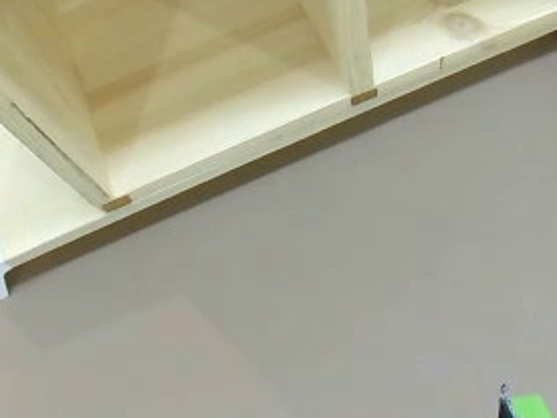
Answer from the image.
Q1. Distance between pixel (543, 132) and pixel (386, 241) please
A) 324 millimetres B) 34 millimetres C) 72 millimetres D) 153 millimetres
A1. D) 153 millimetres

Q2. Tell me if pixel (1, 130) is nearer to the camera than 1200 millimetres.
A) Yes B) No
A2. A) Yes

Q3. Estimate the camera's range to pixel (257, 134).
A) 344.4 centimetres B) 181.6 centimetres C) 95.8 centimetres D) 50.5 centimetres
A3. D) 50.5 centimetres

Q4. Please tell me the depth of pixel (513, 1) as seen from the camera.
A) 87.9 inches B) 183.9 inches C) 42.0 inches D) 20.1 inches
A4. D) 20.1 inches

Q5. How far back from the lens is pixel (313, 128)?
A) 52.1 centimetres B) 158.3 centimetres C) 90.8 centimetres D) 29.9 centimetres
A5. A) 52.1 centimetres

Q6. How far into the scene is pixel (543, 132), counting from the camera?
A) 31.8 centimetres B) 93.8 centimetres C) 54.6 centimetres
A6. C) 54.6 centimetres

